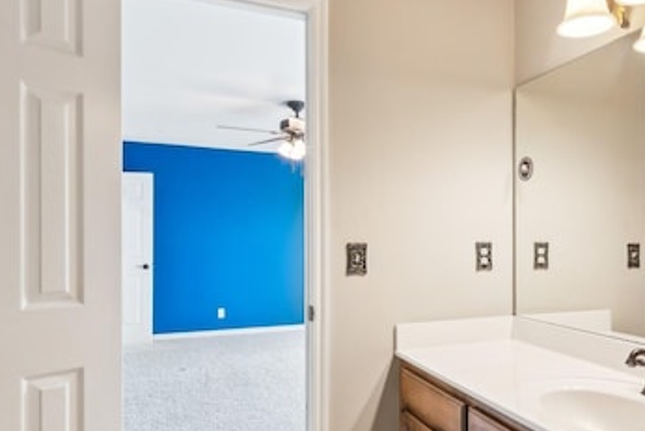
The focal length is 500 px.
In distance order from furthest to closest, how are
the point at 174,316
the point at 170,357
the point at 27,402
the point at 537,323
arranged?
the point at 174,316 > the point at 170,357 > the point at 537,323 > the point at 27,402

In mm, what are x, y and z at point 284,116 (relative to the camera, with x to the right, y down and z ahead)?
(-316, -987, 5360)

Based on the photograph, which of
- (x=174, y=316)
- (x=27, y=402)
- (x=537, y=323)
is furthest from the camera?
(x=174, y=316)

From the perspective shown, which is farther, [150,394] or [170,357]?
[170,357]

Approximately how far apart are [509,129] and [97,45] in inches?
62.9

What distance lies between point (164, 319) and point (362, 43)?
5519 mm

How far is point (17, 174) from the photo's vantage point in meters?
1.67

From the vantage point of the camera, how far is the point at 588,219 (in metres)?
1.87

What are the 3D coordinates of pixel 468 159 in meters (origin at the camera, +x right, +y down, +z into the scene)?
(0.66, -0.25, 2.16)

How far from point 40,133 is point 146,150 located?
17.2 feet

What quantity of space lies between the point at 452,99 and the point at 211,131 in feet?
14.4

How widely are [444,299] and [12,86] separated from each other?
161 cm

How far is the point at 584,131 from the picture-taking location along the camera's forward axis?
74.9 inches

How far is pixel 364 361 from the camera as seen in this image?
2014mm

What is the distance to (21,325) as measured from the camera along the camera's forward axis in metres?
1.64

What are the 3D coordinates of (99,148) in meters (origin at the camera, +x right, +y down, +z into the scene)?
(-0.67, -0.20, 1.79)

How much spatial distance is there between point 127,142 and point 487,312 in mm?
5625

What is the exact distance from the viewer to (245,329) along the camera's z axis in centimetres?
714

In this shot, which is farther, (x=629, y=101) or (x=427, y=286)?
(x=427, y=286)

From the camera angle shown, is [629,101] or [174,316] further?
[174,316]

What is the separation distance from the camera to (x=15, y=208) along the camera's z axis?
5.44 feet

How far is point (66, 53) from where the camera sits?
1.75 metres

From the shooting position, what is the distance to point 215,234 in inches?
275
